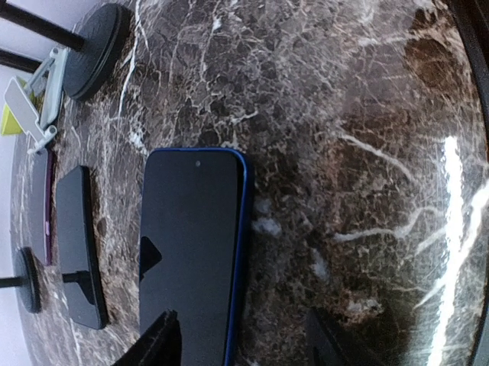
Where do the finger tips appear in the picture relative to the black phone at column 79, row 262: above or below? The finger tips appear below the black phone at column 79, row 262 in the picture.
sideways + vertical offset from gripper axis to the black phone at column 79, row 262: Shift 14.2 centimetres left and 5.4 centimetres down.
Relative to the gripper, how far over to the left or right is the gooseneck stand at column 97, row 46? About 13.3 centimetres left.
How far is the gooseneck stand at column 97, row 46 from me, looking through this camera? Close to 19.5 centimetres.
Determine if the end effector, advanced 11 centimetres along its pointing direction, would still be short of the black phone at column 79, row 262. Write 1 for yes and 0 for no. 0
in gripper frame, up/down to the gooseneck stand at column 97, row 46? Approximately 12.4 centimetres up.
